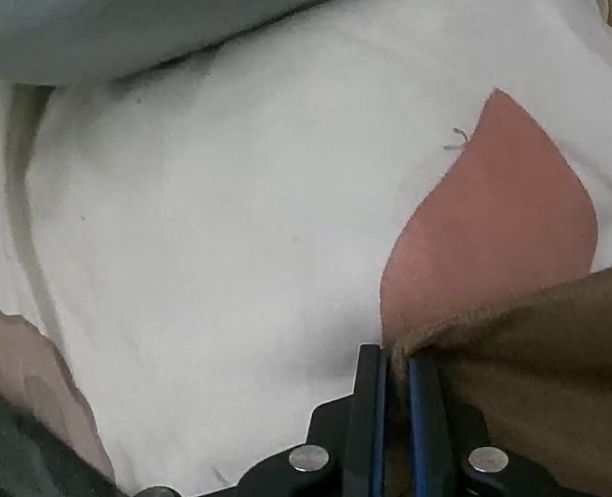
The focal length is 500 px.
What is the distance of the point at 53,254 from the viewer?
153 millimetres

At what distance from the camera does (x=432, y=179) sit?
0.122 meters

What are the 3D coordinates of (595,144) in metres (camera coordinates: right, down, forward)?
(0.082, -0.030, 0.124)

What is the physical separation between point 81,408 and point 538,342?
0.139 m

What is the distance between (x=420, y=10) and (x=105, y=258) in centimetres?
11.8

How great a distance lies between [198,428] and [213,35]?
0.112 meters

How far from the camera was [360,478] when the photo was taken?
7.5 cm

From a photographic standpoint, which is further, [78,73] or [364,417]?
[78,73]

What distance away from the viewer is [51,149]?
16.1 centimetres

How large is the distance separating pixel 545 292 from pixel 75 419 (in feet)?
0.487

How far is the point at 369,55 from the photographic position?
0.420 feet

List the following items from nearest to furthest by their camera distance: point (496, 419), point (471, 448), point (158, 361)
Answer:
point (471, 448) < point (496, 419) < point (158, 361)

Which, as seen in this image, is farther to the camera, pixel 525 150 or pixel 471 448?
pixel 525 150

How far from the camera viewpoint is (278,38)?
13.5 centimetres

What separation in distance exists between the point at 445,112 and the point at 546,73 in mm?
34

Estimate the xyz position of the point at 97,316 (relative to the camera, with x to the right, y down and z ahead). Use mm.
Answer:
(-65, 21, 145)

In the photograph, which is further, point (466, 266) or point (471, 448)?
point (466, 266)

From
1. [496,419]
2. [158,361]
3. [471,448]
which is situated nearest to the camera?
[471,448]

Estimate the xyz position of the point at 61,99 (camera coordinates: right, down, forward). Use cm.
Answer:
(-9.4, -5.4, 16.5)

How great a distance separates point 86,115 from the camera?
0.157 m

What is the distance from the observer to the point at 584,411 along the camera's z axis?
4.10 inches

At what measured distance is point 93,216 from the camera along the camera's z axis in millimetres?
148

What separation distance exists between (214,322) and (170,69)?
0.079m
